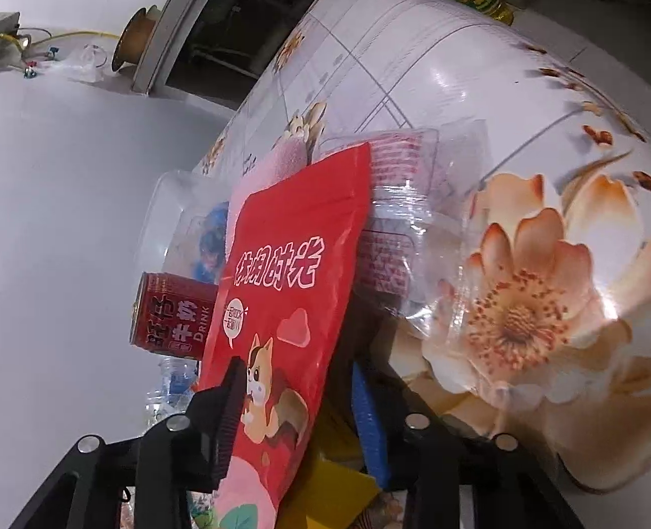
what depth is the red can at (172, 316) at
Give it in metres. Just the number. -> 0.194
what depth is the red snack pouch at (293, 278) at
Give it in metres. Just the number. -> 0.137
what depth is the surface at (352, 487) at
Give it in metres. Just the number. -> 0.098
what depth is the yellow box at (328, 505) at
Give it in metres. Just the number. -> 0.097
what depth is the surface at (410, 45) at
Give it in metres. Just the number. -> 0.162
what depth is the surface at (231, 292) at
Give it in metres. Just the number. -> 0.191
